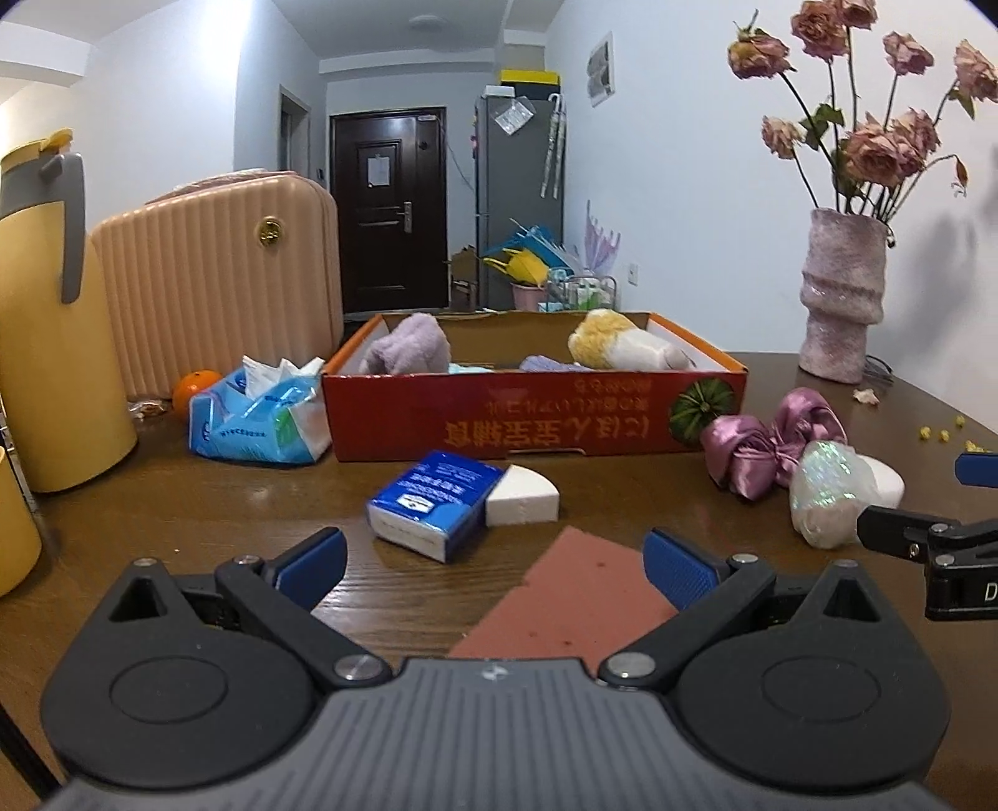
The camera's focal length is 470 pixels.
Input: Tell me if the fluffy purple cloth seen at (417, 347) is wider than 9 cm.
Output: no
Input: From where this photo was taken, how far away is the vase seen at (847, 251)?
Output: 45.6 cm
